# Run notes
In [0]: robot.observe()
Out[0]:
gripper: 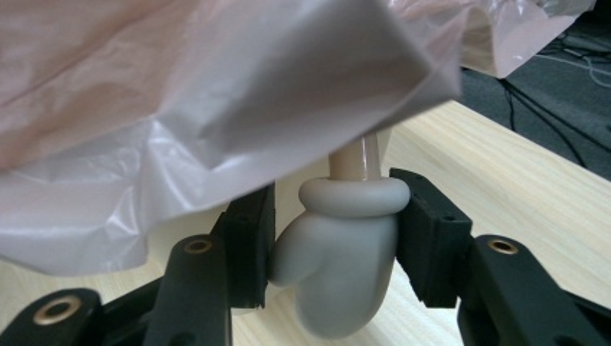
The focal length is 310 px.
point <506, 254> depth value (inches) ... 2.6
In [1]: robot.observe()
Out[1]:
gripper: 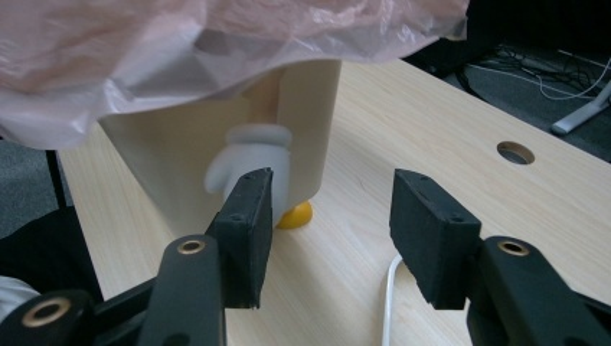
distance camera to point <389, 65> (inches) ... 24.1
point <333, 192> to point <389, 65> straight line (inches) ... 13.9
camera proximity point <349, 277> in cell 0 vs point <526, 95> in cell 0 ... point <349, 277> in cell 0
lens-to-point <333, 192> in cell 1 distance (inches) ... 15.0
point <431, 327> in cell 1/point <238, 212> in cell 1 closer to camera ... point <238, 212> in cell 1
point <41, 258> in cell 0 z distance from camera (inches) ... 3.3
